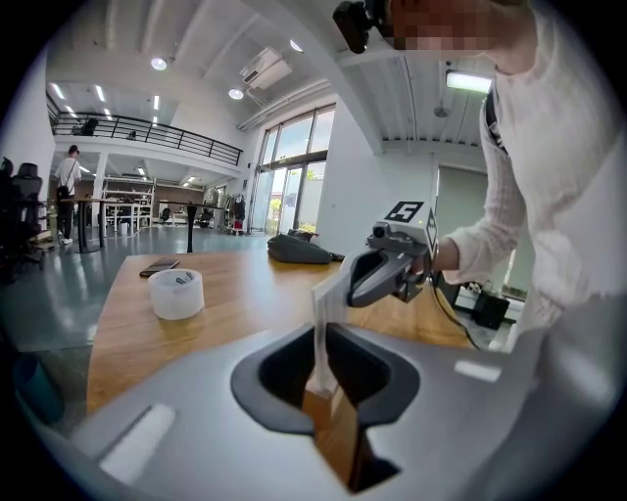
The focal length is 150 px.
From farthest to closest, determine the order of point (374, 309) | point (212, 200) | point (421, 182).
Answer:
point (421, 182), point (212, 200), point (374, 309)

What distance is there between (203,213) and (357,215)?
18.470 ft

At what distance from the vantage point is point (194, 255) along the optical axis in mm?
542

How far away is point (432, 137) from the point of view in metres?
1.76

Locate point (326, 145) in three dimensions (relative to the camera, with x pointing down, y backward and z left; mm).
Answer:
(-2766, -3400, -278)

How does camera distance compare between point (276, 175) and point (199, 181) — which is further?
point (199, 181)

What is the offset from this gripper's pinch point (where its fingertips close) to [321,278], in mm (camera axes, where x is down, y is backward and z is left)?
(58, -465, -14)

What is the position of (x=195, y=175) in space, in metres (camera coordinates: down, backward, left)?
(-3.029, -4.616, 4.874)

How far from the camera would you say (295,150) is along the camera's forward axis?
13.136ft

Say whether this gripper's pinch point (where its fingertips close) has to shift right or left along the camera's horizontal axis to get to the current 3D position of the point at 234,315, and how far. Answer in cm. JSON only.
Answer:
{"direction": "left", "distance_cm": 17.1}

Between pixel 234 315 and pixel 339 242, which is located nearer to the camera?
pixel 234 315

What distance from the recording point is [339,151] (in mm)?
2928

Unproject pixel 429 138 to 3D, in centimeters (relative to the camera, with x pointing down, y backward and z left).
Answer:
(-194.5, -181.0, -196.5)

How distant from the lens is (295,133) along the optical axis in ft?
13.09

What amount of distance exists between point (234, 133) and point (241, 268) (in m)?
6.84

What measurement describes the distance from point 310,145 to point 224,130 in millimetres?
3727

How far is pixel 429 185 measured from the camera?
6.667 ft

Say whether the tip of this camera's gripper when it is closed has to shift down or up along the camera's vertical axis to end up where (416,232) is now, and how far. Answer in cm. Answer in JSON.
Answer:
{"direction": "up", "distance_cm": 7.9}

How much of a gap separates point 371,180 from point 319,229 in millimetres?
1513

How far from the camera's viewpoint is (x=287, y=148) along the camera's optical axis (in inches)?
164.37

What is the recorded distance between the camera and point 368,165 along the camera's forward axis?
260.3cm

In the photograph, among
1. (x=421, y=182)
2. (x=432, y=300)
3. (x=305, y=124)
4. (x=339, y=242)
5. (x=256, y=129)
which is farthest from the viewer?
(x=256, y=129)

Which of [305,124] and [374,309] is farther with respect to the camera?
[305,124]

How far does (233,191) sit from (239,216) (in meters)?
1.54

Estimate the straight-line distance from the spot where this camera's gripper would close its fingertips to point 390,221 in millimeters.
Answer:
187

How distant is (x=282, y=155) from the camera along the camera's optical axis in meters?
4.30

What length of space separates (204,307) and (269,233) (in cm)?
473.3
